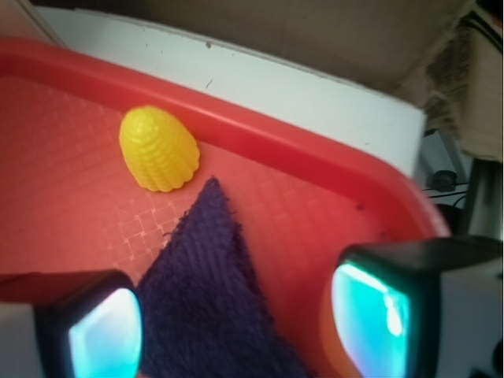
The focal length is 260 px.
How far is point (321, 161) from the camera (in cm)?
11.1
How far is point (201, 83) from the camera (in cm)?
14.1
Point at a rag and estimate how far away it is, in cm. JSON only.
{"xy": [206, 299], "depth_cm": 10.0}
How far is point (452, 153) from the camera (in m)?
0.13
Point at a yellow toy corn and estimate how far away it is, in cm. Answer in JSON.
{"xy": [158, 150], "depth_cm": 9.4}
